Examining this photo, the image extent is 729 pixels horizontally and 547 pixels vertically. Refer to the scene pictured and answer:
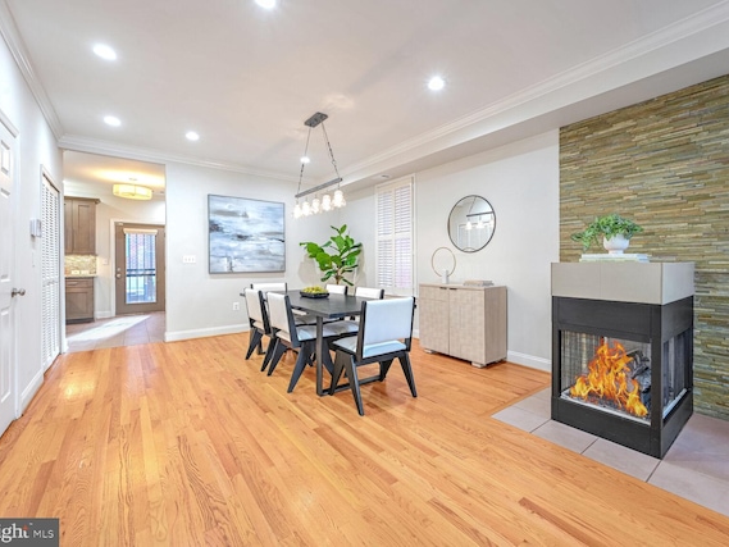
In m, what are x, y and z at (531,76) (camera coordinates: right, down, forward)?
(1.38, -1.63, 2.80)

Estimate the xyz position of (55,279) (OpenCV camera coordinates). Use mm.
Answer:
(-3694, 78, 4355)

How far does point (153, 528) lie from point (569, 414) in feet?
7.93

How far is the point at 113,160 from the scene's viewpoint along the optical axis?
521 centimetres

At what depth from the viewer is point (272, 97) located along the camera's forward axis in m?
3.28

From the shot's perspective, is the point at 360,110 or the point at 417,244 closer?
the point at 360,110

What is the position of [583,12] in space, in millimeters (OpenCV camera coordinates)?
(1359, -1615, 2079)

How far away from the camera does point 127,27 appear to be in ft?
7.77

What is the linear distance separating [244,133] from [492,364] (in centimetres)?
393

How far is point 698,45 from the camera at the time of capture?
209 cm

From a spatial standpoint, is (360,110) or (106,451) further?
(360,110)

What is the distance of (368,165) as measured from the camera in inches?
204

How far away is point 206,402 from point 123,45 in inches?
107

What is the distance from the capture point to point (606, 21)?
2.15 meters

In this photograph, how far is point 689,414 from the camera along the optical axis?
239cm

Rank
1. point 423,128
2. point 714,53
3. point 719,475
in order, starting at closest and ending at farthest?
point 719,475 → point 714,53 → point 423,128

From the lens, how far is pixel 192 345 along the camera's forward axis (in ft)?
16.0

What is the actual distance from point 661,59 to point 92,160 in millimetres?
6737

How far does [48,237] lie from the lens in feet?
13.0

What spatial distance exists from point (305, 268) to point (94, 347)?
3.20 metres

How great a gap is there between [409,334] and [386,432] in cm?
83

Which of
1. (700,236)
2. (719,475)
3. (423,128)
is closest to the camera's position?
(719,475)
